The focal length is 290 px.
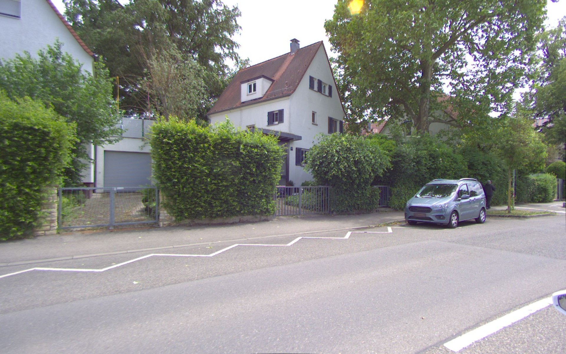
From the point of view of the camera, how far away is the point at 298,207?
11.6 m

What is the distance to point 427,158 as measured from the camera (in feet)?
50.8

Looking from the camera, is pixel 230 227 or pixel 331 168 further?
pixel 331 168

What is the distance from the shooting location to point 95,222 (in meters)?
8.71

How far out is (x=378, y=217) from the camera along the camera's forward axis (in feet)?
39.3

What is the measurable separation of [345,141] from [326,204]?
2.75 m

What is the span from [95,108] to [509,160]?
1931 centimetres

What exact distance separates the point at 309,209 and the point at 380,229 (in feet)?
10.6

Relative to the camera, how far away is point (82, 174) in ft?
44.7

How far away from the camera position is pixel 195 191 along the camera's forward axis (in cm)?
924

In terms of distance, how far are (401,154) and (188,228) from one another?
35.2 feet

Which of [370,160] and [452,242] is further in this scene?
[370,160]

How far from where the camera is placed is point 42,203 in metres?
7.28

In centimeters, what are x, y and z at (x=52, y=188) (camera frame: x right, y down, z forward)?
(-600, 22, 748)

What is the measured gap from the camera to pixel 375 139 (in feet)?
50.7

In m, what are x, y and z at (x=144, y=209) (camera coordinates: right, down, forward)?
(-5.34, 1.10, 11.01)

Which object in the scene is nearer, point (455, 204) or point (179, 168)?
point (179, 168)

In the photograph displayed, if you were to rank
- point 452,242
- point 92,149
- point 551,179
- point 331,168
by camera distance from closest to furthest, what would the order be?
point 452,242
point 331,168
point 92,149
point 551,179

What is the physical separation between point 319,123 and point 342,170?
1136 centimetres

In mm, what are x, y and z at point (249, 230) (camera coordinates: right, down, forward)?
(-1129, 1545, 9165)

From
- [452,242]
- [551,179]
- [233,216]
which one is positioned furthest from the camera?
[551,179]

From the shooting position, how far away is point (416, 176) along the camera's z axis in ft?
50.2

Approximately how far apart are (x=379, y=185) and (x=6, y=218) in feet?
45.7
